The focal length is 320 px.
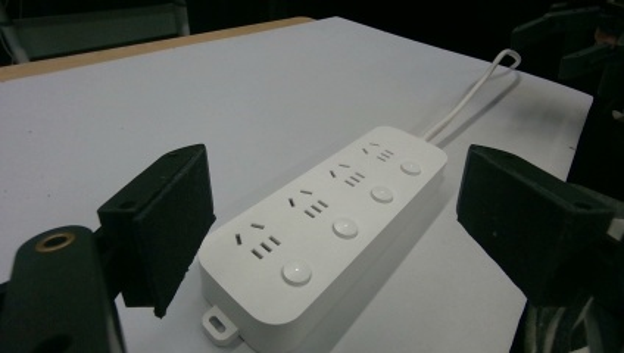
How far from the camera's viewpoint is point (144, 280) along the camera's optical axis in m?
0.072

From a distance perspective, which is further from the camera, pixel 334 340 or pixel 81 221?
pixel 81 221

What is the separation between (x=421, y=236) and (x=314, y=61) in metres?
0.360

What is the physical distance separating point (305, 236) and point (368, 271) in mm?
52

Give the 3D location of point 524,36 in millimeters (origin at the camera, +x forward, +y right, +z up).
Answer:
(362, 243, 161)

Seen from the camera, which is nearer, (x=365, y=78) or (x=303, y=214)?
(x=303, y=214)

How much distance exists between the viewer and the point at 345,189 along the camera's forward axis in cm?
21.7

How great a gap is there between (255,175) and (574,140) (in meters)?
0.370

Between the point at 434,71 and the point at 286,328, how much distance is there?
19.23 inches

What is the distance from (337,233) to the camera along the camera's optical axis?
0.184 meters

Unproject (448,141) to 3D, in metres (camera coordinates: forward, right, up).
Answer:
(0.341, 0.145, 0.037)

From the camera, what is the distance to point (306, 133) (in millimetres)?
327

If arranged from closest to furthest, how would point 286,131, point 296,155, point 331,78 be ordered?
point 296,155 < point 286,131 < point 331,78

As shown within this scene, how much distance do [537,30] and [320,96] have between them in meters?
0.256

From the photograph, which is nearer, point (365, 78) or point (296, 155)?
point (296, 155)

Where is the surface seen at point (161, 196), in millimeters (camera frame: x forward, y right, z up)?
(75, -36, -5)

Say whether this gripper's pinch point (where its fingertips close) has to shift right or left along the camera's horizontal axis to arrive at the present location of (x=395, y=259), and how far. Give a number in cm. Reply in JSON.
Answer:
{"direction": "right", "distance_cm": 5.0}

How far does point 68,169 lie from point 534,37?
48.5cm

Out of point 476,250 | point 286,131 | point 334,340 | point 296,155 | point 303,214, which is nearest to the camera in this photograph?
point 334,340

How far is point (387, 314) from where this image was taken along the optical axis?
7.11 inches

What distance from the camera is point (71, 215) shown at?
0.215 metres

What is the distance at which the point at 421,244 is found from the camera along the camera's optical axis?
0.223 meters

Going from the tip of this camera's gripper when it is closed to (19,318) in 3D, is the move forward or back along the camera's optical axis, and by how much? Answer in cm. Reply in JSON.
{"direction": "back", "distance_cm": 5.9}

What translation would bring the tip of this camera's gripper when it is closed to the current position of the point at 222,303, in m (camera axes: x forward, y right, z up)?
(0.051, -0.049, -0.068)

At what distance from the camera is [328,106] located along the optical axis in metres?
0.379

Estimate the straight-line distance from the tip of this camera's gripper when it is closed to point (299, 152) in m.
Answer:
0.192

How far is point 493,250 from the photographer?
0.295ft
